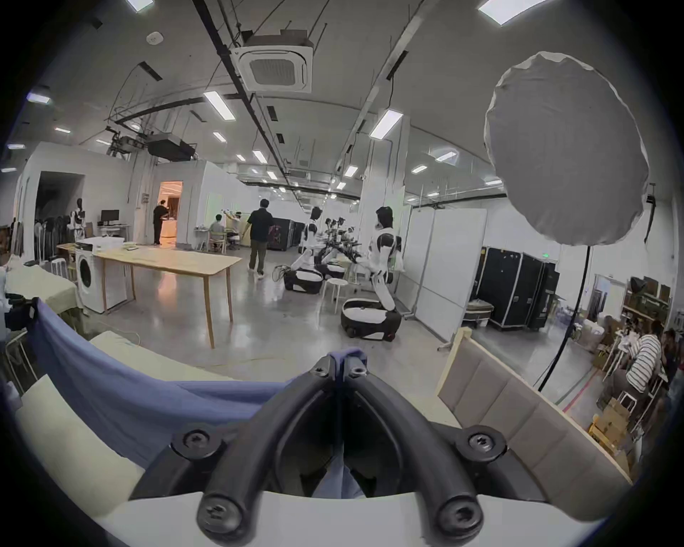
Please determine whether the surface at <205, 169> is closer to the camera than the surface at <420, 228>. Return a boolean. False
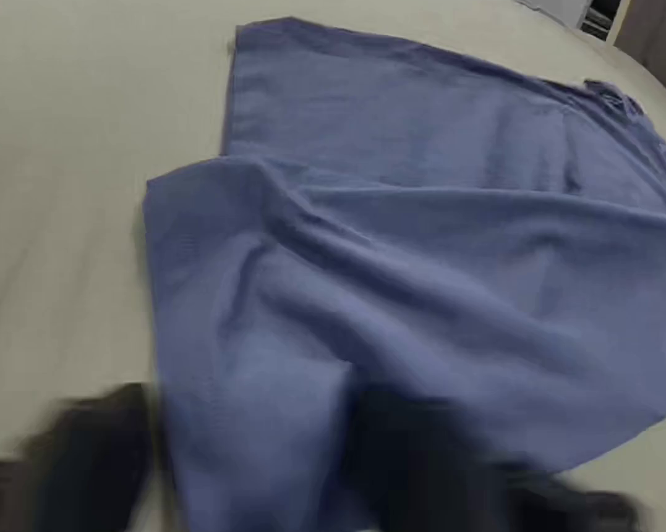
Please determine whether the surface at <40, 406> is closer to the camera than the surface at <128, 284>. Return a boolean. True
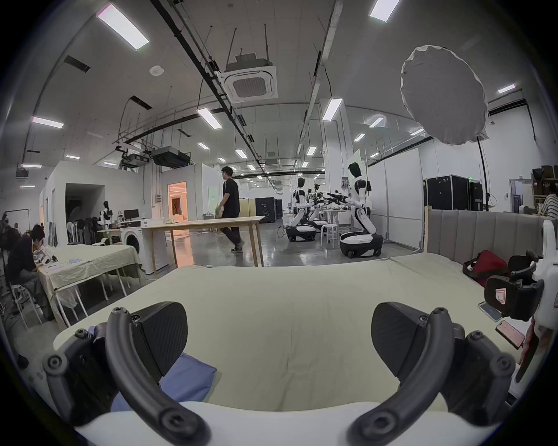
Please determine whether the surface at <300, 130> is closer to the camera than the surface at <146, 127>. Return a boolean. False
